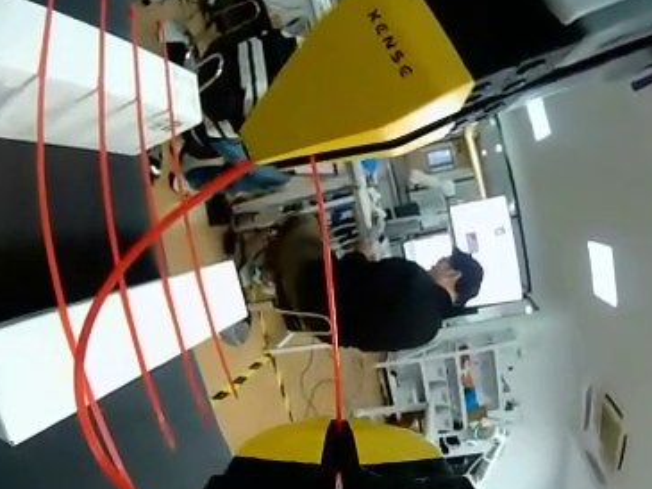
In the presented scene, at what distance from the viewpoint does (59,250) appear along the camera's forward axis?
290 millimetres

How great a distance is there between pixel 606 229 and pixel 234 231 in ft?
10.19

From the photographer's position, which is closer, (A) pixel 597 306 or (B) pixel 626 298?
(B) pixel 626 298

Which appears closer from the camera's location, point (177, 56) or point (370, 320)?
point (370, 320)

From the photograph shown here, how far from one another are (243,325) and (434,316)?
1.00 m

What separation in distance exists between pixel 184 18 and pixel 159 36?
34.3 centimetres

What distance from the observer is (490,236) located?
1998mm

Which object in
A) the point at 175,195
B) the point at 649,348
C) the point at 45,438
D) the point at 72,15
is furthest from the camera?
the point at 649,348

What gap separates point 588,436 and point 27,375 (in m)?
5.01

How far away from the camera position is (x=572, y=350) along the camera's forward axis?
3.85m

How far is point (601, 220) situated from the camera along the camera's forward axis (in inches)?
110.79

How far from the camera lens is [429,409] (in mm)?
2947

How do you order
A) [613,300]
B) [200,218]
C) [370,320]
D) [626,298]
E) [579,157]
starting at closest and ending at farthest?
[370,320], [200,218], [626,298], [613,300], [579,157]

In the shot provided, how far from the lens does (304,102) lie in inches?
2.76

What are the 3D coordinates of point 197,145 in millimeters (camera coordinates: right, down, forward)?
(-439, -338, 1202)

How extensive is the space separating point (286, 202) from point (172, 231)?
27.14 inches

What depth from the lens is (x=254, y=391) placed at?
73.66 inches

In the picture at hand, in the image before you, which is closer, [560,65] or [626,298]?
[560,65]

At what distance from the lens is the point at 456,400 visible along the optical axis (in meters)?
4.21

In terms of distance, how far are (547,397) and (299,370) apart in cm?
356.4

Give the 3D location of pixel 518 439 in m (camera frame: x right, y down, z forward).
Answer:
(2.562, 2.603, 4.054)

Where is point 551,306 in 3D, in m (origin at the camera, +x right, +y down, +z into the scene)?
(3.154, 0.848, 4.563)

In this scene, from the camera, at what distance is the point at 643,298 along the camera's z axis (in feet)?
7.02
